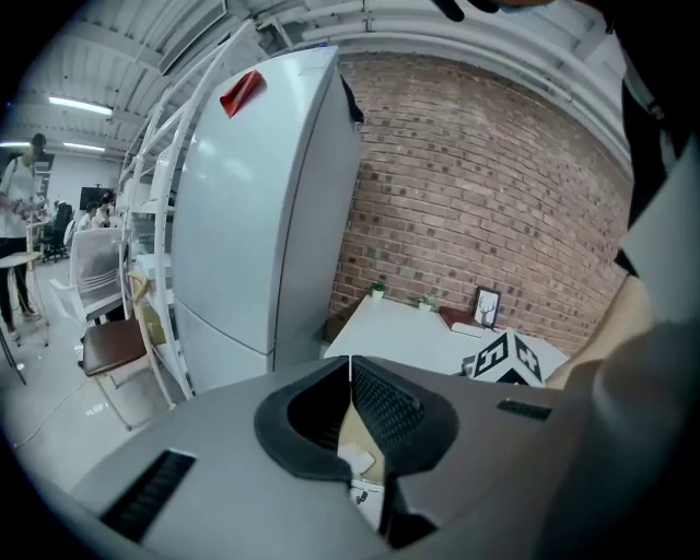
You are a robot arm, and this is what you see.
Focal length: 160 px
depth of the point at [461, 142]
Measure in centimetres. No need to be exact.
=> Around 64 centimetres.
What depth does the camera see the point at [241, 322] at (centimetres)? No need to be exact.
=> I'd estimate 37 centimetres.
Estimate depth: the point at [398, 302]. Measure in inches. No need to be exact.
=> The depth is 34 inches.
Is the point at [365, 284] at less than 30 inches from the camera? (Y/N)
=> N.
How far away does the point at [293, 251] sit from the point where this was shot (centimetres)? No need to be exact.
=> It's 41 centimetres away.
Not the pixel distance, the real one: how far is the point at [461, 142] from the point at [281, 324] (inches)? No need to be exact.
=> 47 inches
